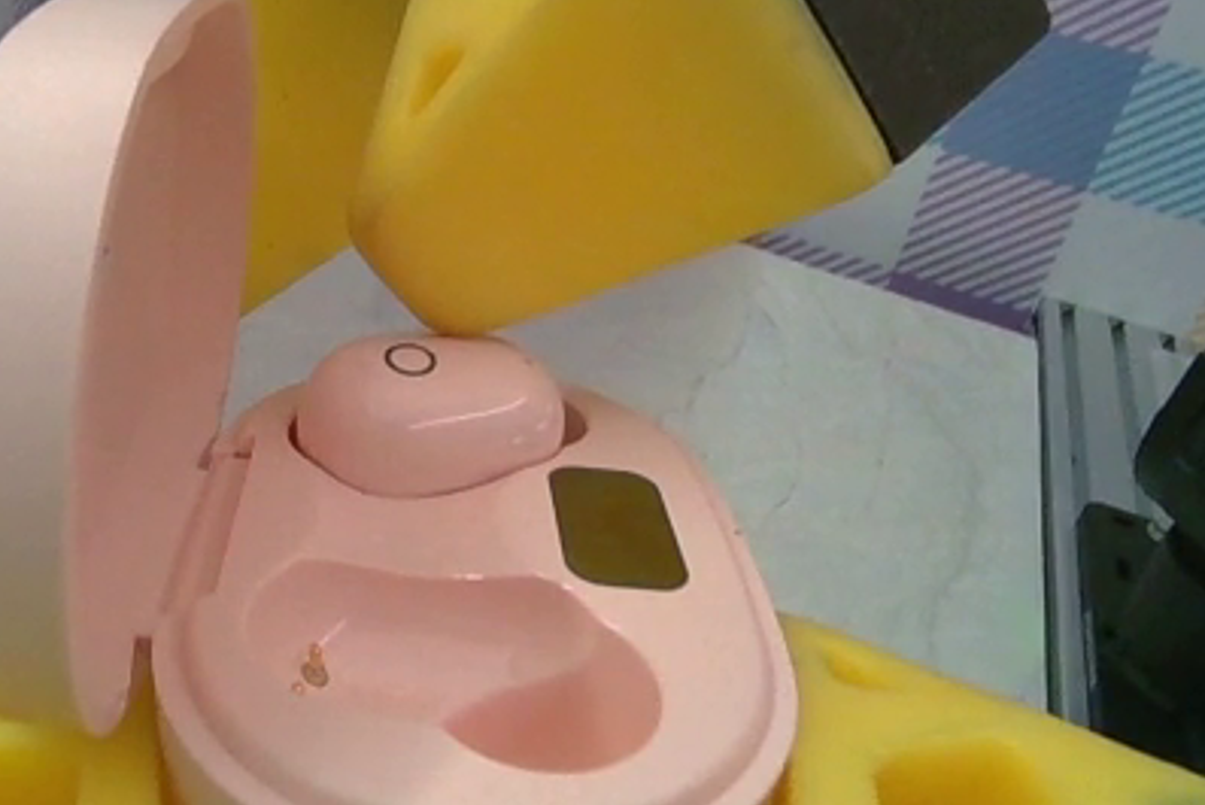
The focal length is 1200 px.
**Question:** What is the true length of the seated pink earbud, not its size in pixels? Use millimeters.
**Answer:** 21

**Question:** Camera distance of the seated pink earbud? Use millimeters.
**Answer:** 87

**Question:** I want to know how far the pale pink oval case is from the camera. Use millimeters.
**Answer:** 76

